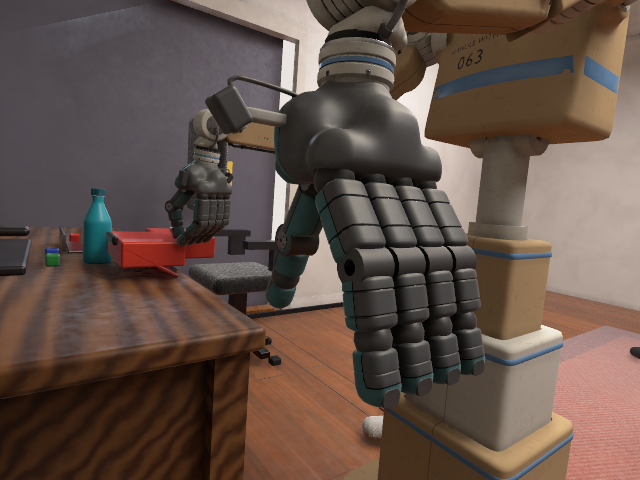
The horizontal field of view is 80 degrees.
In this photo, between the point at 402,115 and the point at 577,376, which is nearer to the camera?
the point at 402,115

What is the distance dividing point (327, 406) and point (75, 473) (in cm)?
138.0

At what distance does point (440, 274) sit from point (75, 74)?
2.789 meters

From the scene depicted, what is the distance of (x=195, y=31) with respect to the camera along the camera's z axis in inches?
105.77

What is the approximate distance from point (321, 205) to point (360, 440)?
1555 mm

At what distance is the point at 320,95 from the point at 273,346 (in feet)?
7.655

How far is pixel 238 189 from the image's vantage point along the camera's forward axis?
9.914 ft

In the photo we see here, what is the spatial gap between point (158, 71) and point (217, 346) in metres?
2.564

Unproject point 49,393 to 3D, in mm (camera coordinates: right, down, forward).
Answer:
(-355, 202, 503)

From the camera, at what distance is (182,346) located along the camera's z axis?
54.8 centimetres

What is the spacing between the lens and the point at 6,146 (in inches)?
85.73

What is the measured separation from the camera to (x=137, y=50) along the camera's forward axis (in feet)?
8.185

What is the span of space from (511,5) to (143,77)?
2.704 metres

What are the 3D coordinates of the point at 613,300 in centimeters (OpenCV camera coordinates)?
(334.9, 69.0, 436.5)

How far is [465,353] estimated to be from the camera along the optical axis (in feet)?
0.854

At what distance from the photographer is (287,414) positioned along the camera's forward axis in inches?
66.65

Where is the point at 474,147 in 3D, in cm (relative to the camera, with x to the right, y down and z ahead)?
(36.4, -21.8, 90.0)

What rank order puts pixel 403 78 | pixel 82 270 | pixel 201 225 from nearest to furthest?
pixel 201 225, pixel 82 270, pixel 403 78

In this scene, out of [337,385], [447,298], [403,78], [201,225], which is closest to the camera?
[447,298]

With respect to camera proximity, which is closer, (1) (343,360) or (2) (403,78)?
(2) (403,78)

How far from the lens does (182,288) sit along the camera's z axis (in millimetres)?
834

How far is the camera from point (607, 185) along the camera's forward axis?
4.409 metres

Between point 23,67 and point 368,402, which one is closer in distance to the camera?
point 368,402
